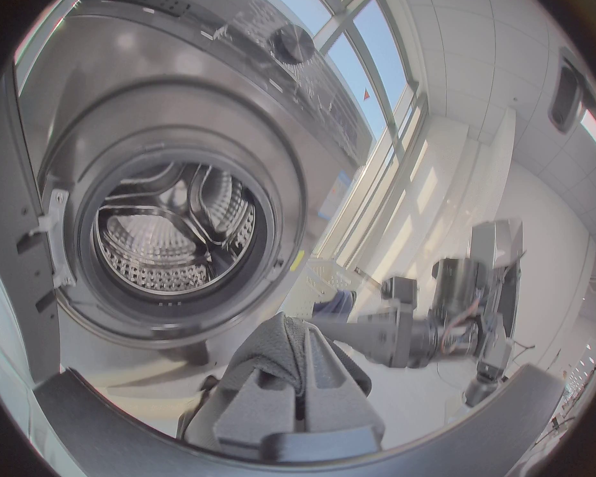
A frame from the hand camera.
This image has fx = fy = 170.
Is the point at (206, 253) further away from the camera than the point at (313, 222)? yes
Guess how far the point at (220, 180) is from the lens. ~47.5 cm
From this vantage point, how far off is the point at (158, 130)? ~12.4 cm
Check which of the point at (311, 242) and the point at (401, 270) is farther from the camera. the point at (401, 270)
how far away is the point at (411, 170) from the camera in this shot ~205.6 cm
